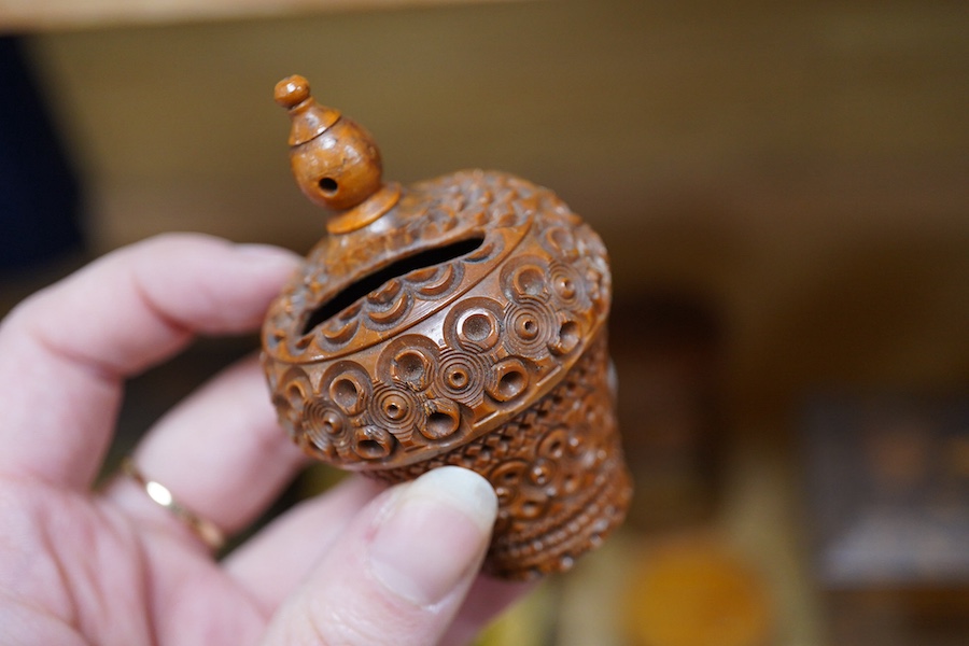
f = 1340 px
greater camera distance (the carved wooden money box at <452, 339>, the gold ring):
the gold ring
point-to-point distance the carved finial at <328, 150>–the gold ring at <176, 507>:
3.0 inches
Euclidean the coin slot at <389, 275>–the carved wooden money box at <452, 339>:
1.0 inches
measured depth of the carved finial at <328, 150>:
6.5 inches
distance from point <946, 213> to point <160, 107>:
6.3 inches
